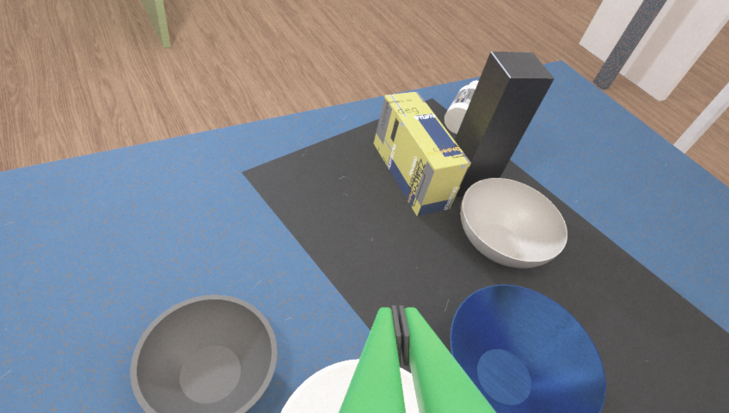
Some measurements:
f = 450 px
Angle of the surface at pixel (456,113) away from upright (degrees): 0°
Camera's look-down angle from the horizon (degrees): 48°
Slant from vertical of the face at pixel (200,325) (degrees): 41°
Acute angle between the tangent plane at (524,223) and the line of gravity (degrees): 52°
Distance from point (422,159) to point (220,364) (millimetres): 308 millimetres
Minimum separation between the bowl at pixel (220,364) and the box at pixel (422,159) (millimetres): 242 millimetres
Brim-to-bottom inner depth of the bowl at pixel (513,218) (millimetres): 47 millimetres
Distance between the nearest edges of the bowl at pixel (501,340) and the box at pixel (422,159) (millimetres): 140 millimetres
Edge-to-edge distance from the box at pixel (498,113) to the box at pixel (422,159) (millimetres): 18 millimetres
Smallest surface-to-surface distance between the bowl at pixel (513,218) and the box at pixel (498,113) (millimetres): 14 millimetres
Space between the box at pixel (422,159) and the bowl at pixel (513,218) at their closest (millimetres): 11 millimetres
